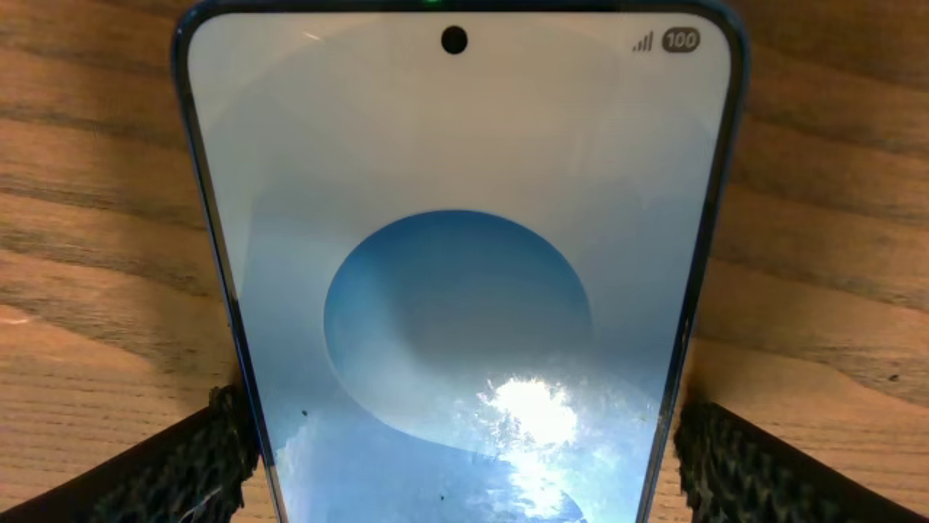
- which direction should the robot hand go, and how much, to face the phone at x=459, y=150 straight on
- 0.0 centimeters to the left, then 5.7 centimeters up.
